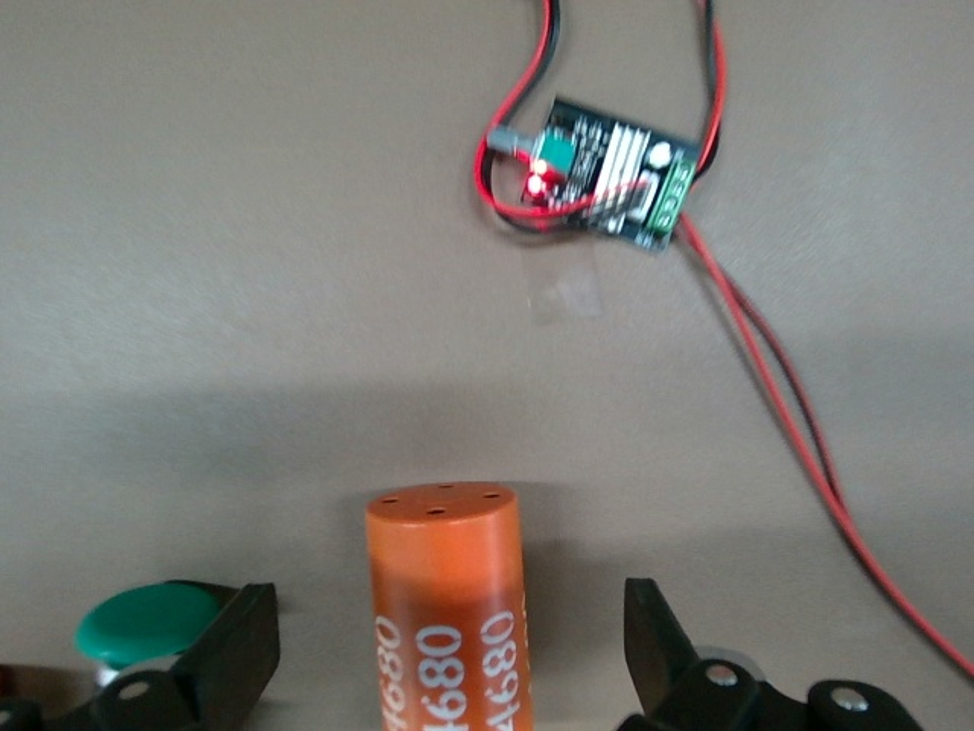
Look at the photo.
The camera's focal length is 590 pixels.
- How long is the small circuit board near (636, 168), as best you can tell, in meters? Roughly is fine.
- It measures roughly 0.05 meters.
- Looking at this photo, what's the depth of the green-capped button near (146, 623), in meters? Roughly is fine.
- Its depth is about 0.18 meters.
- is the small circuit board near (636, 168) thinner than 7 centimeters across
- Yes.
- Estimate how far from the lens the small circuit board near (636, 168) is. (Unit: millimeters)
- Somewhere near 180 millimeters.
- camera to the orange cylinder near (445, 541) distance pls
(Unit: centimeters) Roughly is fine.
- 15 centimeters.
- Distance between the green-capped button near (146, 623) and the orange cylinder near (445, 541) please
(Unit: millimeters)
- Around 105 millimeters, point to point.
